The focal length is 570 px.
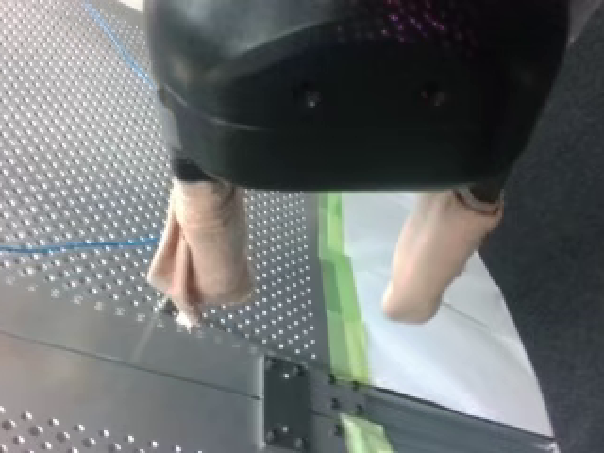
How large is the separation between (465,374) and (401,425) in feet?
0.534

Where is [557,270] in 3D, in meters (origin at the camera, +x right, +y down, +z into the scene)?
(0.393, 0.069, 0.891)

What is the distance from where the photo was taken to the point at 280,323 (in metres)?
0.636

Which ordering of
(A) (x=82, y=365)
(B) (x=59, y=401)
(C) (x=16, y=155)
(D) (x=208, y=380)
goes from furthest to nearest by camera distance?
(C) (x=16, y=155), (D) (x=208, y=380), (A) (x=82, y=365), (B) (x=59, y=401)

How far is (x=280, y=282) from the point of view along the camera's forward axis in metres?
0.686

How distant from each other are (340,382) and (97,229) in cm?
30.7

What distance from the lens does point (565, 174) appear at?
93.1 cm

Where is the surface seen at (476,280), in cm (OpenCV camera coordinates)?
(28.5, 8.8, 94.0)

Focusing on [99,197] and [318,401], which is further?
[99,197]

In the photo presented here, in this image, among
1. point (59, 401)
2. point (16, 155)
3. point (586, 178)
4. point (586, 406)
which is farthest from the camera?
point (586, 178)

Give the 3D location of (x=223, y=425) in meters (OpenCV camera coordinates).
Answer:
(-0.070, 0.179, 0.508)

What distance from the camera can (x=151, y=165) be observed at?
2.390 ft

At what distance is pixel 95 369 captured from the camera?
1.604 ft

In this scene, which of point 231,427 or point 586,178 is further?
point 586,178

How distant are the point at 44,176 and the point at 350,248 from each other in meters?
0.405

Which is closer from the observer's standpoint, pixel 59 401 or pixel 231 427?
pixel 59 401

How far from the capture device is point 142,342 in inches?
20.92

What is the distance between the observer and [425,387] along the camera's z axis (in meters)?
0.679

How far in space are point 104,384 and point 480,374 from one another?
49.1 centimetres

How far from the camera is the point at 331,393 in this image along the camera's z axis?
59.4 centimetres

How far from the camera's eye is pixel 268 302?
25.62 inches

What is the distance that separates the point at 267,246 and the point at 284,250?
0.081ft

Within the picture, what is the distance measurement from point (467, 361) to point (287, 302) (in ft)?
0.886
